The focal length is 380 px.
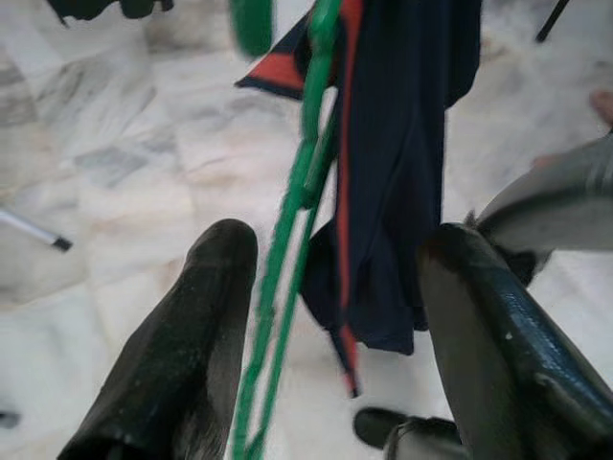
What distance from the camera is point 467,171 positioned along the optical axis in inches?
35.48

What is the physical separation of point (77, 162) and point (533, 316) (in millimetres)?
1106

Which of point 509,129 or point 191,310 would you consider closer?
point 191,310

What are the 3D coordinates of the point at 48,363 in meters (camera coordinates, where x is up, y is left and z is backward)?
(-0.277, 0.551, -0.804)

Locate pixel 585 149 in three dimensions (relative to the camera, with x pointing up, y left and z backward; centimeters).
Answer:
(6.8, -22.6, -31.3)

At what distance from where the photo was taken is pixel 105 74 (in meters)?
1.041

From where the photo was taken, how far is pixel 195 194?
91.2cm

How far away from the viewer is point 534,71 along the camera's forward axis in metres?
0.982

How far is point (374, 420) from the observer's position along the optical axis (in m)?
0.702

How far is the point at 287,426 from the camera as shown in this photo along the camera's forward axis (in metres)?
0.728

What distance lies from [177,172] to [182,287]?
925 mm

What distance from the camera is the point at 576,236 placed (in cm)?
33.3

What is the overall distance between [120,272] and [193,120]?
0.415 meters

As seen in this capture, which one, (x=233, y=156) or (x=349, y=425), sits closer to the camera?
(x=349, y=425)

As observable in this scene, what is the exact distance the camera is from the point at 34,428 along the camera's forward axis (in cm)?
76.1

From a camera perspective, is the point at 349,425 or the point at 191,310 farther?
the point at 349,425

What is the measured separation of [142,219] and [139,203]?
0.043 metres

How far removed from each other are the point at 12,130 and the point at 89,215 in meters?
0.357

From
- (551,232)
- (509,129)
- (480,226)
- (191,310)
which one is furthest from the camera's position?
(509,129)

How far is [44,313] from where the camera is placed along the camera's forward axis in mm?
840

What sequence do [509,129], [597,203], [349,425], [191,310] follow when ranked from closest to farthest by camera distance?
[191,310] < [597,203] < [349,425] < [509,129]

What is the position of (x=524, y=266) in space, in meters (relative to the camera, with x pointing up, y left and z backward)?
(-0.038, -0.236, -0.421)

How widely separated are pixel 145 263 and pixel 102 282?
0.101 metres
